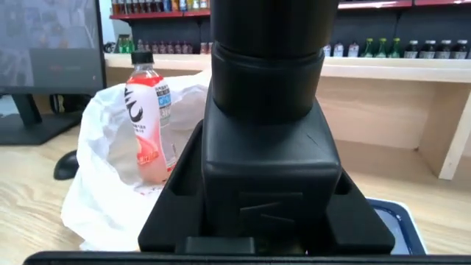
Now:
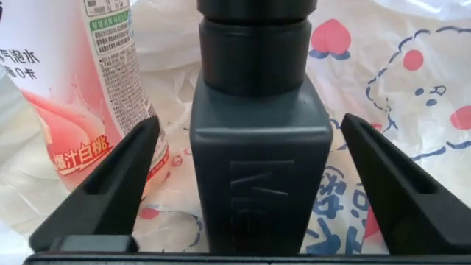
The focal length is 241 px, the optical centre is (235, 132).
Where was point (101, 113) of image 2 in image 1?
[157, 143]
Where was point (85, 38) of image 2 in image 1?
[157, 123]
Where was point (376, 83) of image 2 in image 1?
hidden
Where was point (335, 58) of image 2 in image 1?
hidden
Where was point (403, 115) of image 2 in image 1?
hidden
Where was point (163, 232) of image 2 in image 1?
hidden
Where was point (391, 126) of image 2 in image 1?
hidden
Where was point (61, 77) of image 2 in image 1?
[149, 132]
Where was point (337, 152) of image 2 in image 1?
hidden
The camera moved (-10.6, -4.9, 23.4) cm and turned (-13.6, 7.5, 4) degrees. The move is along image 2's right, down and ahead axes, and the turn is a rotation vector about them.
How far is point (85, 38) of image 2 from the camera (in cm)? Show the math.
Same point in image 1: (157, 123)
Lens distortion: small
With the camera's turn undone = (157, 123) rotated by (13.6, -7.5, -4) degrees = (114, 69)
Shift in y = 69 - 38 = 31 px
Pixels from centre = 69 - 132 = -63 px
Depth = (focal length · move down - pixels from centre · move ahead) / shift = (241 · (-4.9) - (-63) · 23.4) / 31 = (-1180.9 - (-1474.2)) / 31 = 293.3 / 31 = 9.5 cm
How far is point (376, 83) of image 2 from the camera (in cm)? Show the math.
Same point in image 1: hidden, so can't triangulate
Depth by eye ≈ 15.6 cm
